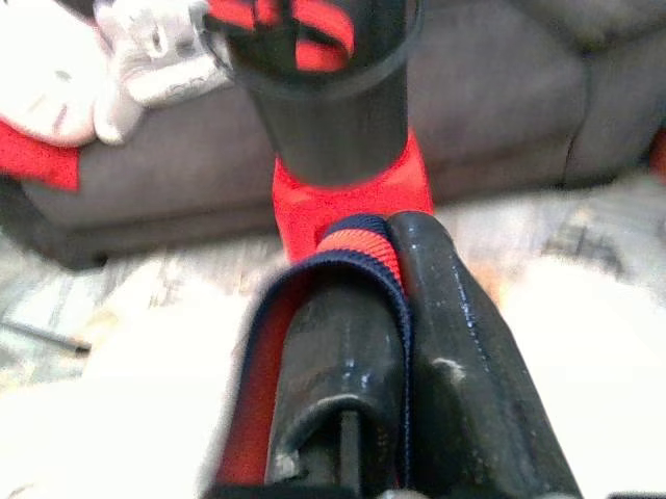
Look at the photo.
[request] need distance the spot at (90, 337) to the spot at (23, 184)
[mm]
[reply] 457 mm
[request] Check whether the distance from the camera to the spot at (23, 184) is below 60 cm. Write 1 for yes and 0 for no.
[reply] 0
